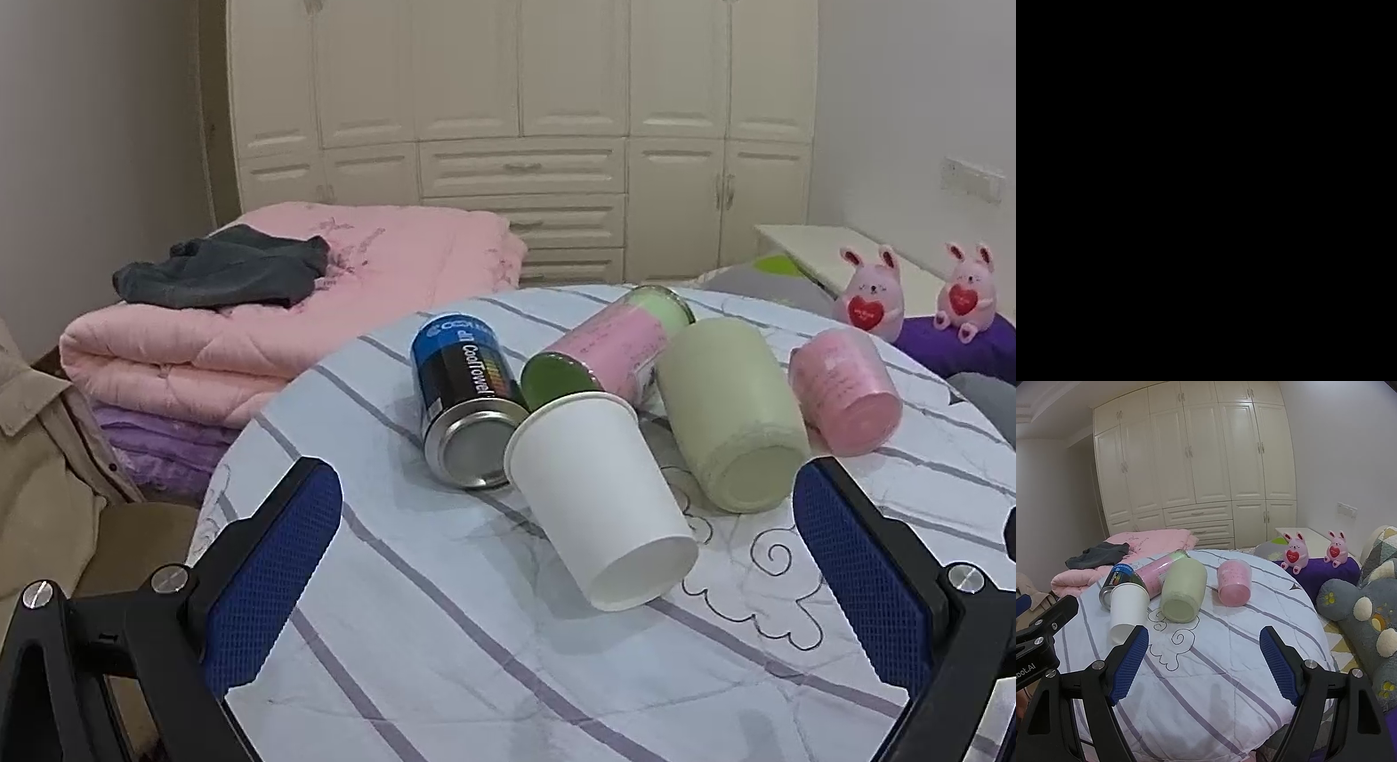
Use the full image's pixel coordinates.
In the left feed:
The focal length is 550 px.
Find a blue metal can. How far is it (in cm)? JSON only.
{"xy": [462, 400], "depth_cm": 28.0}
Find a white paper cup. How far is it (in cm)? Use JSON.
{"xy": [599, 504], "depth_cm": 21.6}
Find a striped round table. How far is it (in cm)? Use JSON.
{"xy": [487, 689], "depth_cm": 17.6}
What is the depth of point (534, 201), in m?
2.074
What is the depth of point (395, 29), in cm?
179.1
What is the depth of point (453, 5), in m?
1.772
